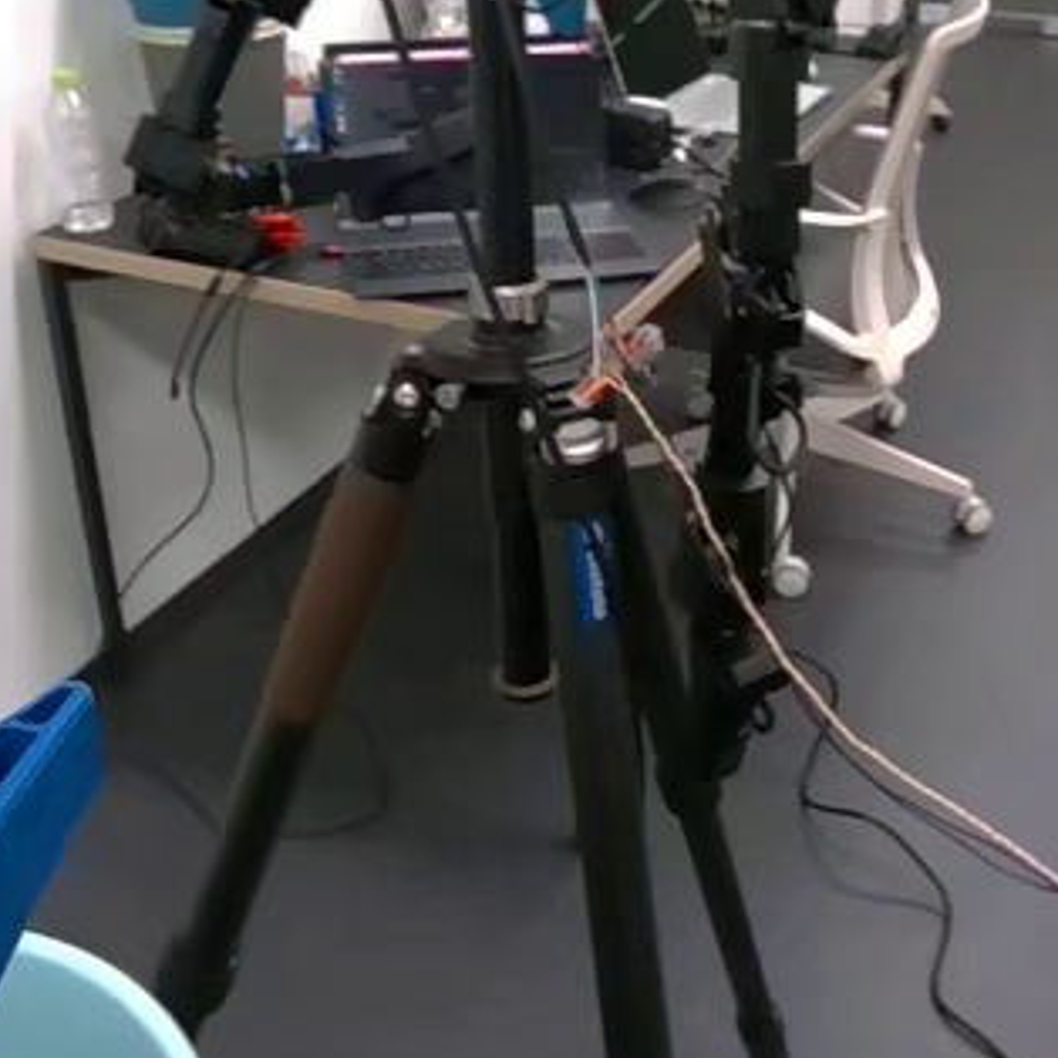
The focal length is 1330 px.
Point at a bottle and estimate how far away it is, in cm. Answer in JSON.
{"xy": [79, 156], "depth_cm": 172.4}
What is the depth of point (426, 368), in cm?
73.7
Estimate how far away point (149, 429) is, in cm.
196.0
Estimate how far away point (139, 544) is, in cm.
198.4
